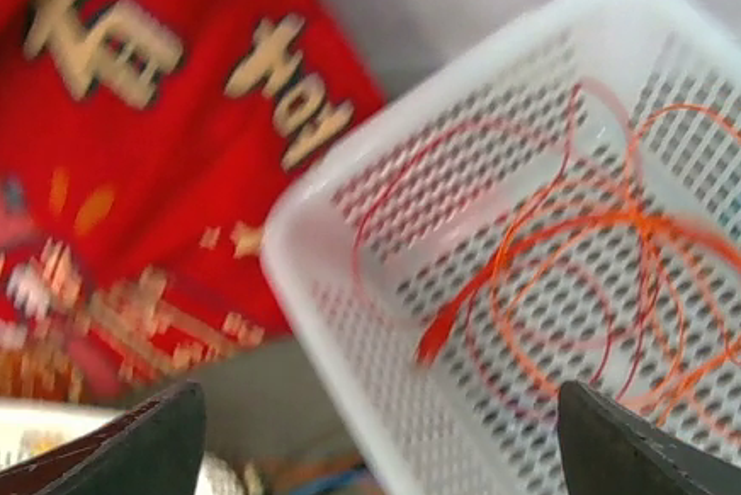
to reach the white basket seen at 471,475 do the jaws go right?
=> yes
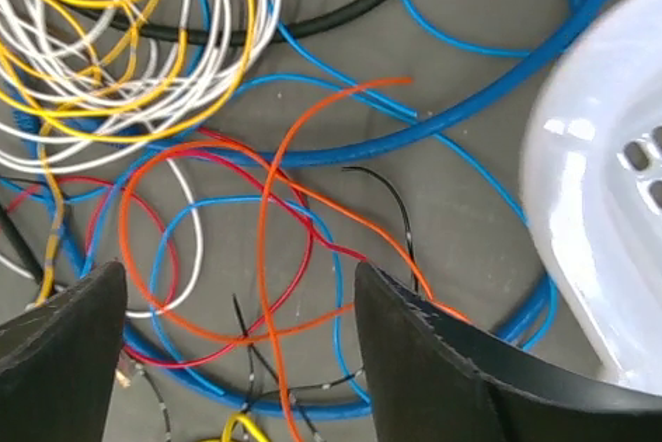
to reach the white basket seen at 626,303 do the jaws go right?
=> yes
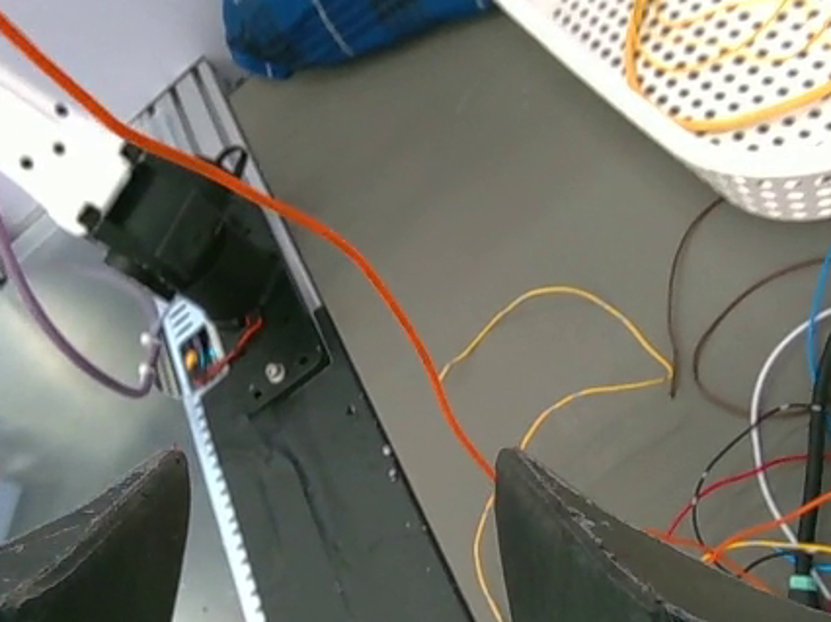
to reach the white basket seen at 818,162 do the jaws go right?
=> yes
